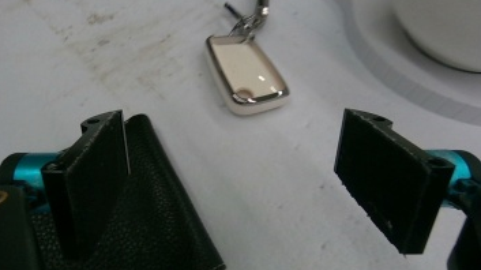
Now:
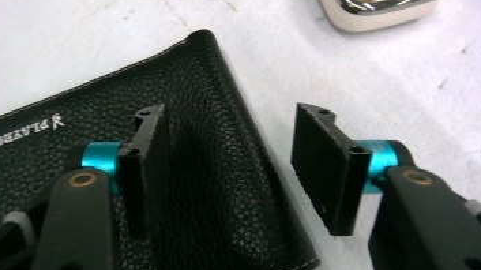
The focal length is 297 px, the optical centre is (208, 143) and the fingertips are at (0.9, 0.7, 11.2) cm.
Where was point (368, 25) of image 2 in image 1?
[251, 110]
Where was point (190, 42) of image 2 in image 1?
[131, 123]
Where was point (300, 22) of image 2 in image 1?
[209, 108]
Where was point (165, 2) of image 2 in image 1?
[112, 92]
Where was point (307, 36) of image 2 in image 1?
[214, 117]
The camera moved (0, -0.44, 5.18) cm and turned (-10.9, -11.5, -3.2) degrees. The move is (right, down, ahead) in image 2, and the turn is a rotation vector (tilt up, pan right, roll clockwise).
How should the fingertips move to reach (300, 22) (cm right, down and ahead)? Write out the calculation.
In image 1: (209, 108)
Lens distortion: small
Corrected for the turn = (209, 108) rotated by (10.9, 11.5, 3.2) degrees = (275, 49)
Parallax in y = 49 - 22 = 27 px
Pixels from centre = 49 - 143 = -94 px
Depth = (focal length * move down - pixels from centre * move ahead) / parallax = (297 * (-0.44) - (-94) * 5.18) / 27 = (-130.68 - (-486.92)) / 27 = 356.24 / 27 = 13.2 cm
Right of the camera = (x - centre x) * depth / focal length = (300 - 208) * 13.2 / 297 = 4.1 cm
Down from the camera = (y - centre y) * depth / focal length = (22 - 143) * 13.2 / 297 = -5.4 cm
From the fingertips = (right, down, depth) - fingertips = (4.1, -5.4, 13.2) - (0.9, 0.7, 11.2) = (3.2, -6.1, 2.0) cm
Between the fingers? no
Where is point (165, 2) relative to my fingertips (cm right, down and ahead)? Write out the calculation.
In image 1: (112, 92)
Lens distortion: small
Corrected for the turn = (112, 92) rotated by (10.9, 11.5, 3.2) degrees = (176, 31)
Parallax in y = 31 - 2 = 29 px
Pixels from centre = 31 - 143 = -112 px
Depth = (focal length * move down - pixels from centre * move ahead) / parallax = (297 * (-0.44) - (-112) * 5.18) / 29 = (-130.68 - (-580.16)) / 29 = 449.48 / 29 = 15.5 cm
Right of the camera = (x - centre x) * depth / focal length = (165 - 208) * 15.5 / 297 = -2.2 cm
Down from the camera = (y - centre y) * depth / focal length = (2 - 143) * 15.5 / 297 = -7.4 cm
From the fingertips = (right, down, depth) - fingertips = (-2.2, -7.4, 15.5) - (0.9, 0.7, 11.2) = (-3.1, -8.1, 4.3) cm
Between the fingers? no
